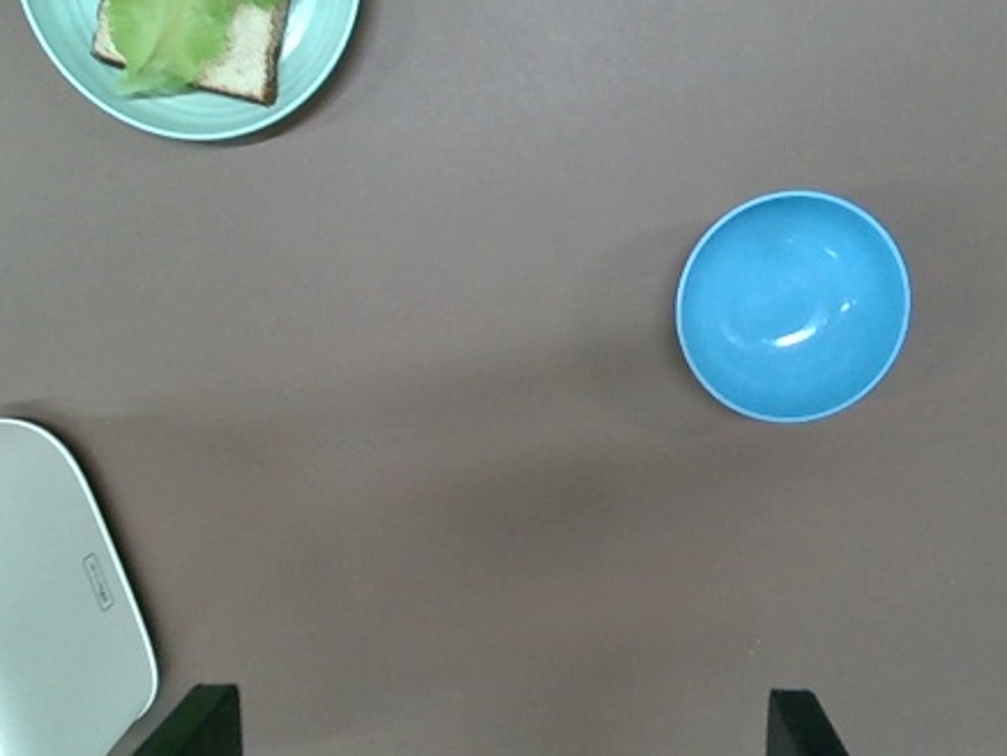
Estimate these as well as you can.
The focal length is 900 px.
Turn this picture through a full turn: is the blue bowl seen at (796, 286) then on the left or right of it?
right

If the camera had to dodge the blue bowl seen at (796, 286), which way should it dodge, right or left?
left

